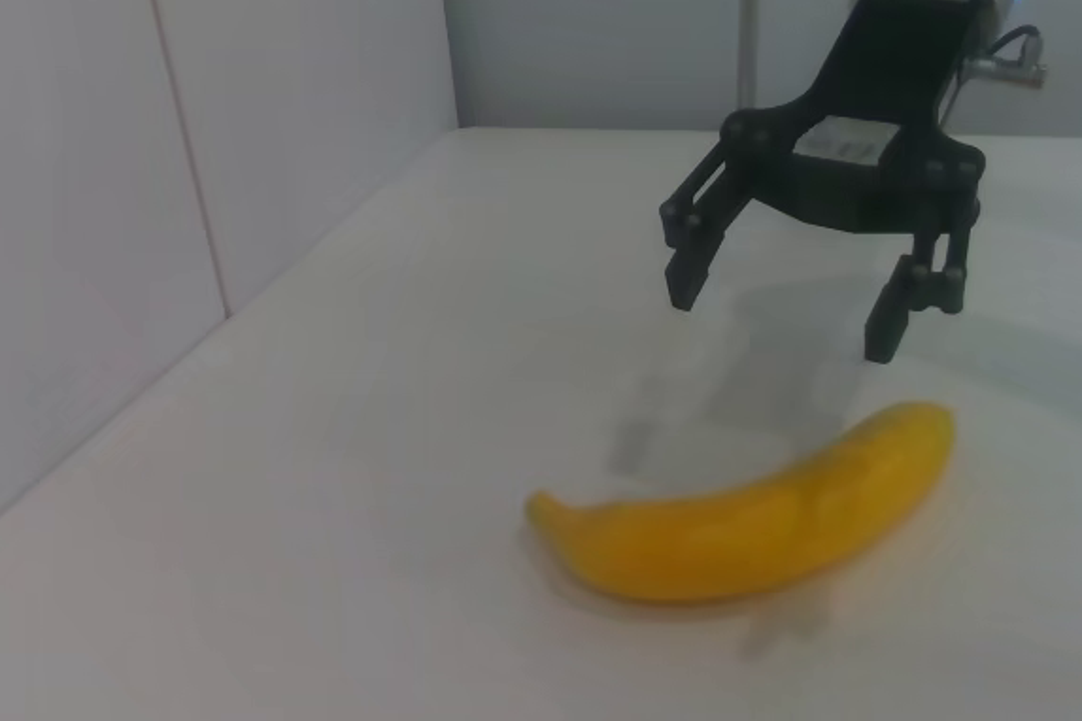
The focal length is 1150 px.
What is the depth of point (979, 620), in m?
0.405
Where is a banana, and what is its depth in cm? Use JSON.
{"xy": [754, 538], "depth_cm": 41.3}
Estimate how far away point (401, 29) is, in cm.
84.8
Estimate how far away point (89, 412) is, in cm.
56.3
